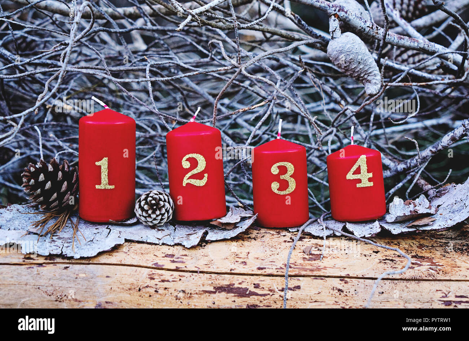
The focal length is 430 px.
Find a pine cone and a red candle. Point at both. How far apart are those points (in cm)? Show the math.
Pine cone: at (353, 57), depth ~ 40.5 cm
Red candle: at (106, 166), depth ~ 39.5 cm
Difference in the image plane ~ 25.1 cm
Depth difference = 40.5 - 39.5 = 1.0 cm
Distance = sqrt(difference in the image plane**2 + depth difference**2) = sqrt(25.1**2 + 1.0**2) = 25.1 cm
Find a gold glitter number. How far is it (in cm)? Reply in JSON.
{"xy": [194, 171], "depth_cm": 40.0}
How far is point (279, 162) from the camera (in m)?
0.405
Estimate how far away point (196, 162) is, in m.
0.399
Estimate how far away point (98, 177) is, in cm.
39.6
